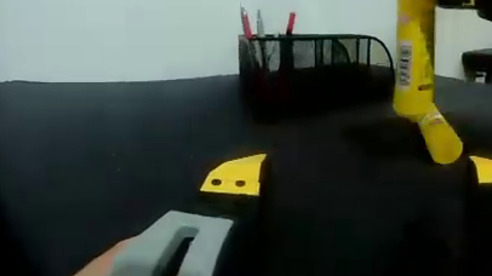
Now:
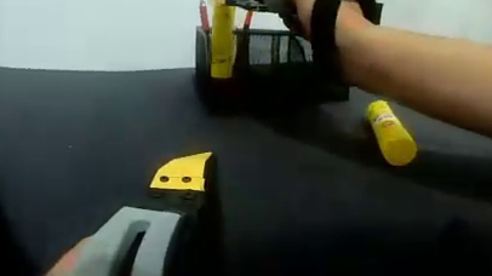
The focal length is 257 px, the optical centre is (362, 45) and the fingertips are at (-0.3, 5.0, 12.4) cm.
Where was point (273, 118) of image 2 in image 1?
[318, 120]
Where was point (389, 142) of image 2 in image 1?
[436, 140]
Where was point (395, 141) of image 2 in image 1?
[441, 140]
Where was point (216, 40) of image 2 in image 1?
[260, 47]
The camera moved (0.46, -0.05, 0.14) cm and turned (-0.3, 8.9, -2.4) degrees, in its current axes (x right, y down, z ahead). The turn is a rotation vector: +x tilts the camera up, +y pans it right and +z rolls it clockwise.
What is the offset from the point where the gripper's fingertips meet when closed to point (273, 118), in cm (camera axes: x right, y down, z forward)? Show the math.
In image 1: (318, 120)
Lens distortion: small
With the camera's turn undone = (318, 120) rotated by (0.3, -8.9, 2.4) degrees = (272, 119)
Parallax in x = 272 − 273 = -1 px, too small to triangulate
Depth by eye ≈ 28.9 cm
Right of the camera ≈ -10.8 cm
Down from the camera ≈ 8.8 cm
Offset = (right, down, depth) − fingertips = (-10.8, 8.8, 28.9) − (-0.3, 5.0, 12.4) = (-10.5, 3.8, 16.5) cm
Would the fingertips close on that exact spot? no
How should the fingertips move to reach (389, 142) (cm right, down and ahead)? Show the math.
In image 1: (436, 140)
Lens distortion: small
With the camera's turn undone = (436, 140) rotated by (0.3, -8.9, 2.4) degrees = (390, 138)
Parallax in y = 138 − 142 = -4 px, too small to triangulate
Depth by eye ≈ 20.5 cm
Right of the camera ≈ 2.3 cm
Down from the camera ≈ 8.1 cm
Offset = (right, down, depth) − fingertips = (2.3, 8.1, 20.5) − (-0.3, 5.0, 12.4) = (2.6, 3.1, 8.1) cm
Would the fingertips close on that exact spot? no
